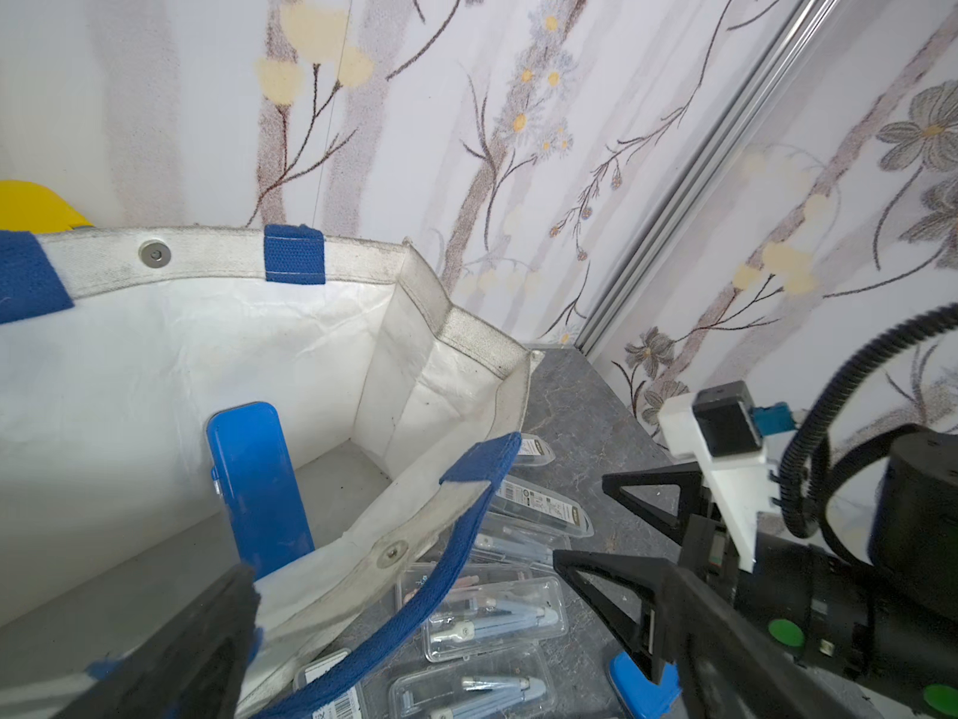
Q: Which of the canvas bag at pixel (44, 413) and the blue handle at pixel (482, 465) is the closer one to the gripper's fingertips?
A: The blue handle
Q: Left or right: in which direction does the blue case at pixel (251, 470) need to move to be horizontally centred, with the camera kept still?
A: Right
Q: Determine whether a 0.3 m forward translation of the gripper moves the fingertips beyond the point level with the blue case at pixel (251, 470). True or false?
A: True
